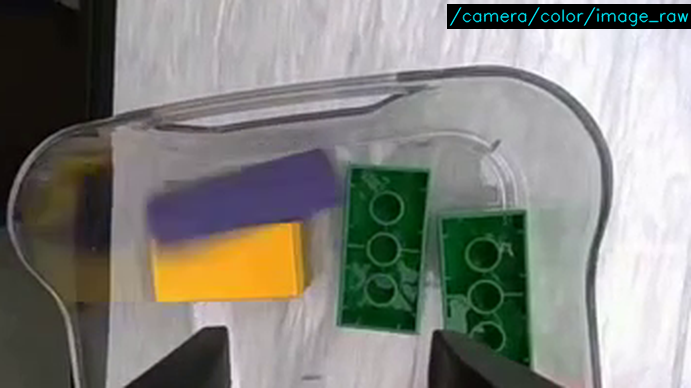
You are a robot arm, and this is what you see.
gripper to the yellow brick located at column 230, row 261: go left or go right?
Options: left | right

left

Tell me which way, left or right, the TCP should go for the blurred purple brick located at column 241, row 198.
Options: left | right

left

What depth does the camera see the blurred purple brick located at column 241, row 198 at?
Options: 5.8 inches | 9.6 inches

9.6 inches

